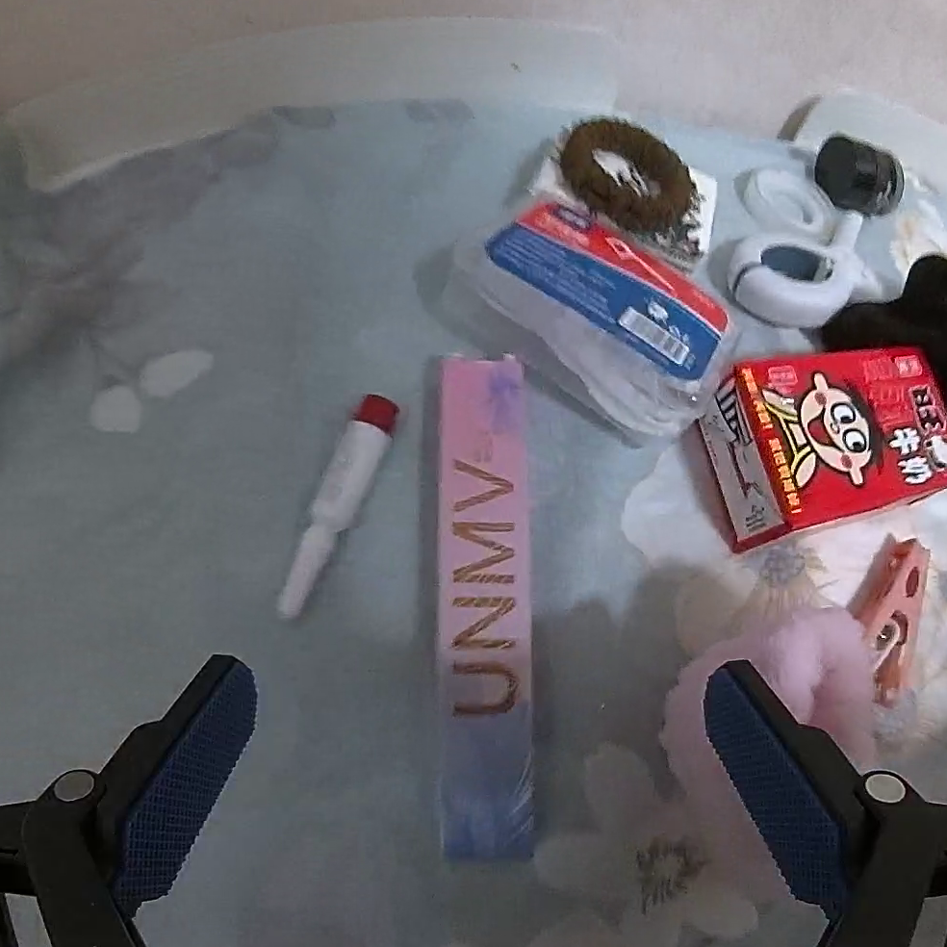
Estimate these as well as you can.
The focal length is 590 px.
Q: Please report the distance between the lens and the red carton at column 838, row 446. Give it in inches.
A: 5.6 inches
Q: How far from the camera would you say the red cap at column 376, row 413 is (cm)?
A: 15.0 centimetres
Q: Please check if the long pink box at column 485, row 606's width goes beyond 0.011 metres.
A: yes
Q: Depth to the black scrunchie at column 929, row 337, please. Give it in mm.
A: 152 millimetres
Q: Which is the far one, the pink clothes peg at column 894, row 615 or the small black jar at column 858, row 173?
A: the small black jar
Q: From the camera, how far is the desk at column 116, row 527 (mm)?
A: 139 millimetres
